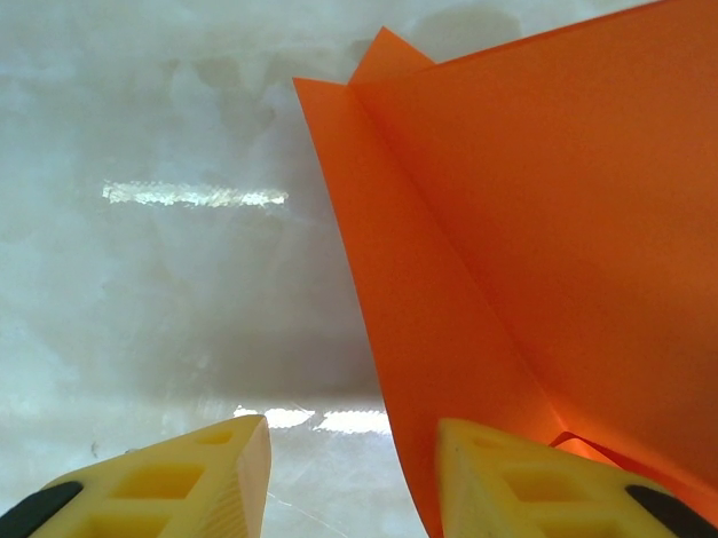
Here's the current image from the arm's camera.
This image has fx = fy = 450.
Prompt: Is the surface at 575,487 more remote from the camera than the surface at 365,376?
Response: No.

Prompt: Out of the surface at 641,492 and the surface at 277,368, which is closer in?
Response: surface at 641,492

Prompt: I'm checking: the surface at 254,522 further than 10 centimetres from the camera?
Response: No.

Prompt: distance camera the surface at 40,412
Answer in centimetres. Number only.
Response: 12

Prompt: What's the z-distance of the surface at 268,52 from the camera, in centimetres? Number only.
Response: 10

